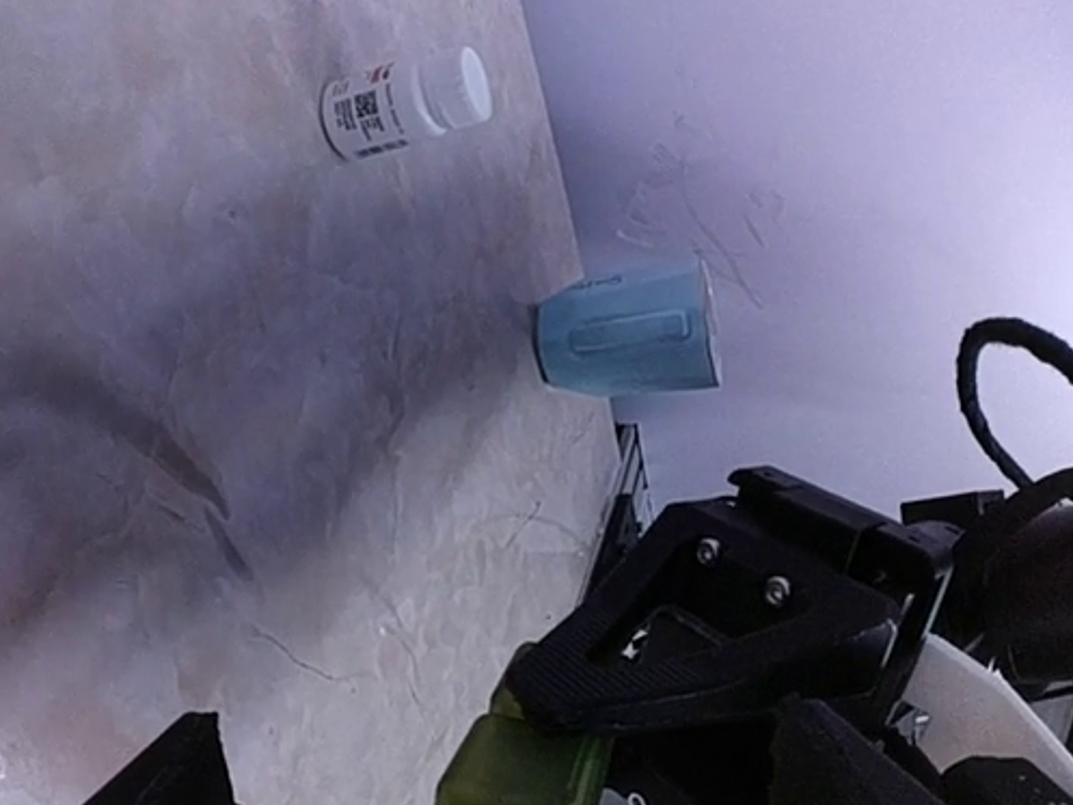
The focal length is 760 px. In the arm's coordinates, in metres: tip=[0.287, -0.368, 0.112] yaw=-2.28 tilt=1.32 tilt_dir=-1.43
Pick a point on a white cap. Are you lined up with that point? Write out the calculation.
White cap: at (454, 76)
Where the gripper would land if lowered vertically: (33, 691)
Error right in the image ≈ 0.083 m
Error up in the image ≈ 0.203 m
Image right, in the arm's axes = (cos(yaw), sin(yaw)) = (cos(-2.28), sin(-2.28)) = (-0.651, -0.759)
Image up, in the arm's axes = (-sin(yaw), cos(yaw)) = (0.759, -0.651)
Move = error right × image right + error up × image up = 0.083 × (-0.651, -0.759) + 0.203 × (0.759, -0.651) = (0.100, -0.195) m
Target = tip + move = (0.287, -0.368) + (0.100, -0.195) = (0.387, -0.563) m
Distance to move = √(0.100² + (-0.195)²) = 0.219 m
Lined up (within 0.02 m)? 0.219 ≥ 0.02, so no
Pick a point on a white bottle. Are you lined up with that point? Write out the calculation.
White bottle: at (406, 102)
Where the gripper would land if lowered vertically: (33, 691)
Error right in the image ≈ 0.084 m
Error up in the image ≈ 0.199 m
Image right, in the arm's axes = (cos(yaw), sin(yaw)) = (cos(-2.28), sin(-2.28)) = (-0.651, -0.759)
Image up, in the arm's axes = (-sin(yaw), cos(yaw)) = (0.759, -0.651)
Move = error right × image right + error up × image up = 0.084 × (-0.651, -0.759) + 0.199 × (0.759, -0.651) = (0.096, -0.193) m
Target = tip + move = (0.287, -0.368) + (0.096, -0.193) = (0.383, -0.561) m
Distance to move = √(0.096² + (-0.193)²) = 0.216 m
Lined up (within 0.02 m)? 0.216 ≥ 0.02, so no
